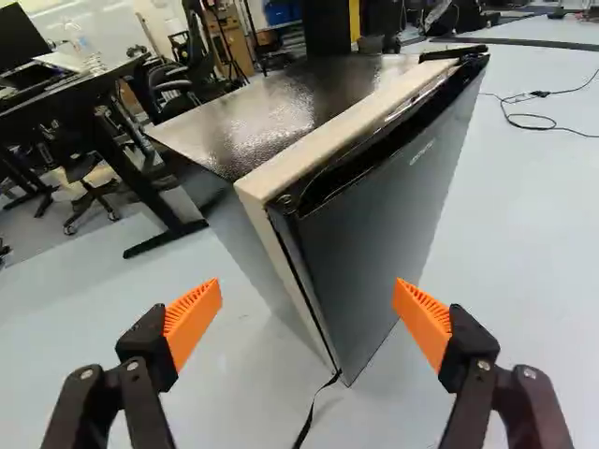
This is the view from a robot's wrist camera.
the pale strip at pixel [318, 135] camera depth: 266 mm
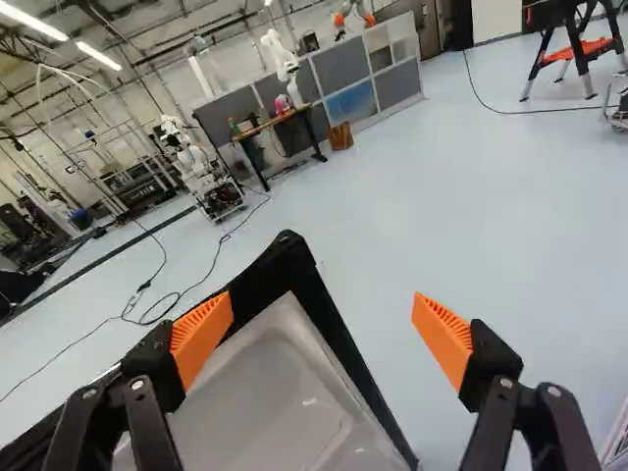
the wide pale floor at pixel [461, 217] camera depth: 1381 mm
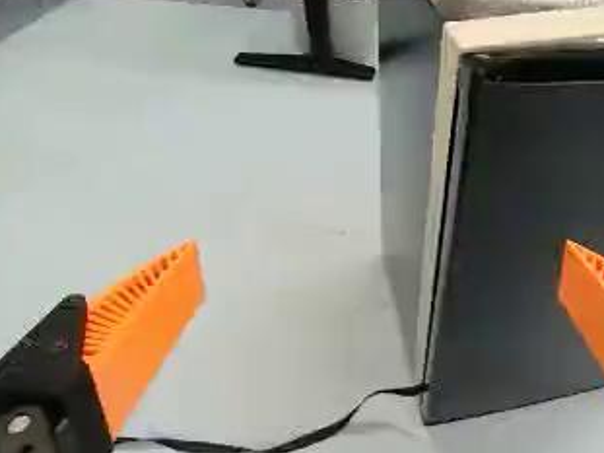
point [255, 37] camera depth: 2002 mm
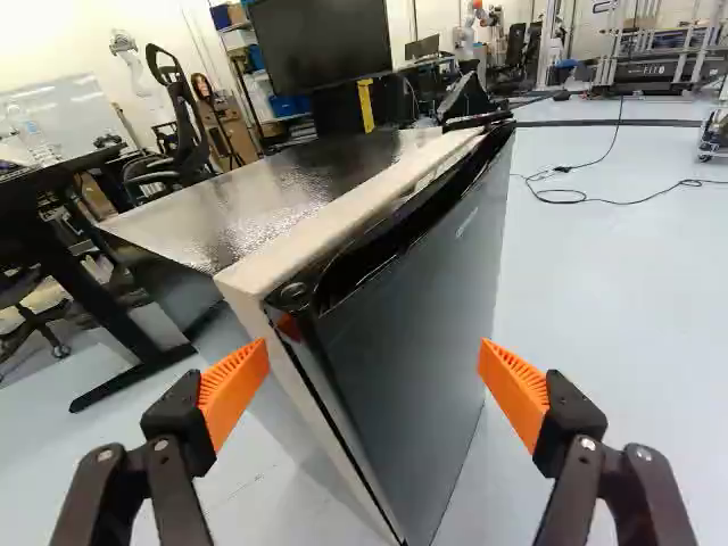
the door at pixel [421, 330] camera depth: 279 mm
